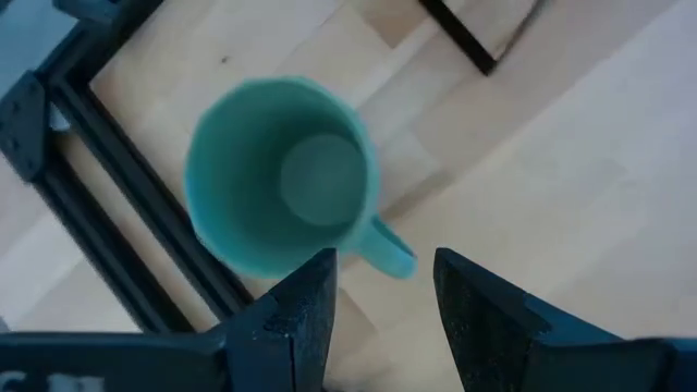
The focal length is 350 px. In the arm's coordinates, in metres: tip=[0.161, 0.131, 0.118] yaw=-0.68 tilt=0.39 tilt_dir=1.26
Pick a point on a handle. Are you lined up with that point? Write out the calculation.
Handle: at (388, 245)
Where the gripper would land: (390, 244)
Error right in the picture ≈ -0.001 m
Error up in the picture ≈ -0.001 m
Picture right, in the arm's axes = (cos(yaw), sin(yaw)) = (cos(-0.68), sin(-0.68)) = (0.778, -0.629)
Picture up, in the arm's axes = (-sin(yaw), cos(yaw)) = (0.629, 0.778)
Move = error right × picture right + error up × picture up = -0.001 × (0.778, -0.629) + (-0.001) × (0.629, 0.778) = (-0.001, 0.000) m
Target = tip + move = (0.161, 0.131) + (-0.001, 0.000) = (0.160, 0.131) m
Length of the move = √((-0.001)² + 0.000²) = 0.001 m
Lined up (within 0.02 m)? 0.001 < 0.02, so yes
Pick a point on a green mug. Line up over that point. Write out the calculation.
Green mug: at (281, 173)
Where the gripper would land: (390, 244)
Error right in the picture ≈ -0.078 m
Error up in the picture ≈ 0.040 m
Picture right, in the arm's axes = (cos(yaw), sin(yaw)) = (cos(-0.68), sin(-0.68)) = (0.778, -0.629)
Picture up, in the arm's axes = (-sin(yaw), cos(yaw)) = (0.629, 0.778)
Move = error right × picture right + error up × picture up = -0.078 × (0.778, -0.629) + 0.040 × (0.629, 0.778) = (-0.036, 0.080) m
Target = tip + move = (0.161, 0.131) + (-0.036, 0.080) = (0.125, 0.211) m
Length of the move = √((-0.036)² + 0.080²) = 0.088 m
Lined up already (within 0.02 m)? 0.088 ≥ 0.02, so no
